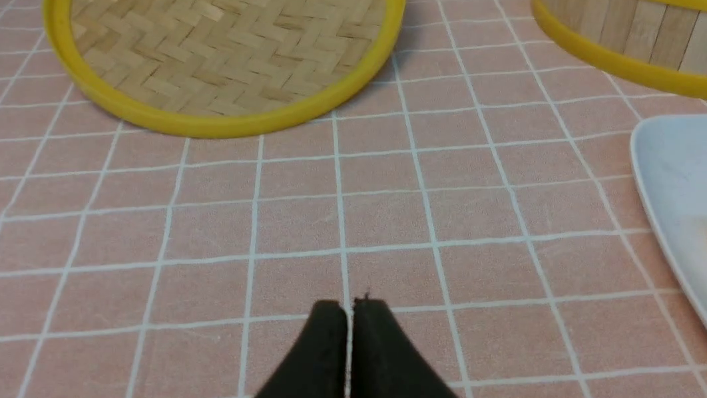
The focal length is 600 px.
<question>Guess how far the surface at (411,188) is from the lens. I need it in cm.</question>
<answer>About 34.0 centimetres.</answer>
<question>Guess how far the surface at (559,191) is from the lens. I need it in cm.</question>
<answer>About 33.6 centimetres.</answer>
<question>Guess how far the surface at (501,153) is from the lens. I need it in cm.</question>
<answer>About 36.1 centimetres.</answer>
<question>Guess how far the surface at (674,82) is from the lens. I need it in cm.</question>
<answer>About 39.7 centimetres.</answer>
<question>Guess how far the surface at (548,381) is from the lens. I need it in cm.</question>
<answer>About 25.2 centimetres.</answer>
<question>Guess how far the surface at (654,74) is from the lens. I need it in cm.</question>
<answer>About 40.1 centimetres.</answer>
